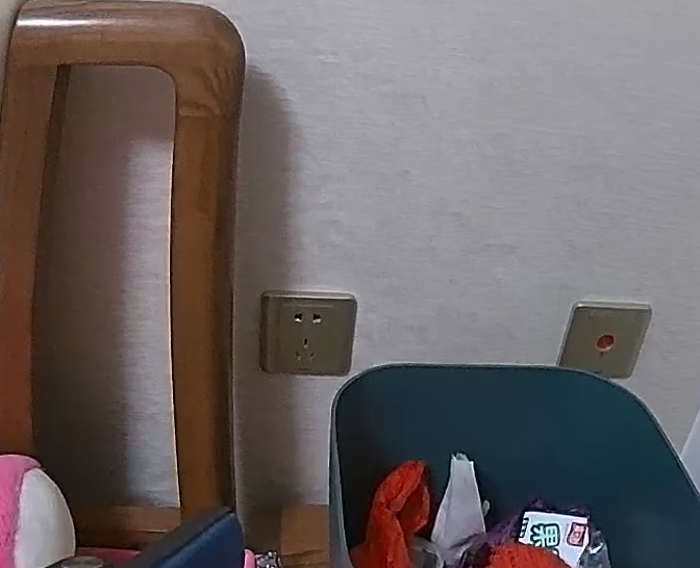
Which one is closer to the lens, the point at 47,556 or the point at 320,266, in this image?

the point at 47,556

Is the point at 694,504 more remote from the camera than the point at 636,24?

no

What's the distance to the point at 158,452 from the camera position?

701 mm

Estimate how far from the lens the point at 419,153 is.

636 mm

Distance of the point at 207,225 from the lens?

543 mm

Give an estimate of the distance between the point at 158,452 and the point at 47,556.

194 mm

